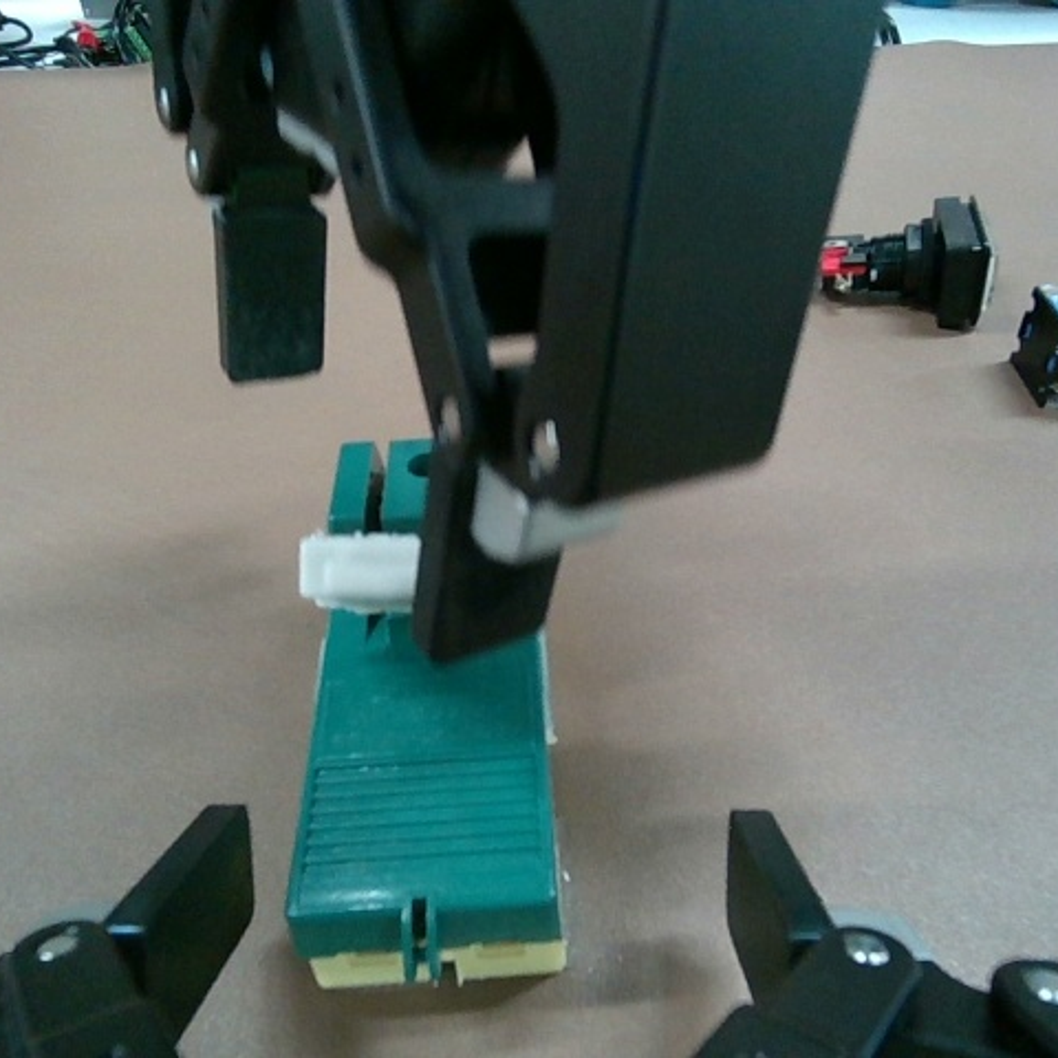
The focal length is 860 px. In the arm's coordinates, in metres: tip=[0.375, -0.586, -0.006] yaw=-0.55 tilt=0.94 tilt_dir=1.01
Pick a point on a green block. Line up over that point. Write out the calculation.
Green block: pixel (426, 869)
Going straight down, the gripper lands at: (488, 861)
Offset right in the picture ≈ -0.008 m
Offset up in the picture ≈ -0.017 m
Picture right, in the arm's axes = (cos(yaw), sin(yaw)) = (cos(-0.55), sin(-0.55)) = (0.853, -0.523)
Picture up, in the arm's axes = (-sin(yaw), cos(yaw)) = (0.523, 0.853)
Move = offset right × picture right + offset up × picture up = -0.008 × (0.853, -0.523) + (-0.017) × (0.523, 0.853) = (-0.016, -0.010) m
Target = tip + move = (0.375, -0.586) + (-0.016, -0.010) = (0.359, -0.596) m
Distance to move = √((-0.016)² + (-0.010)²) = 0.019 m
Lined up to begin with (within 0.02 m)? 0.019 < 0.02, so yes
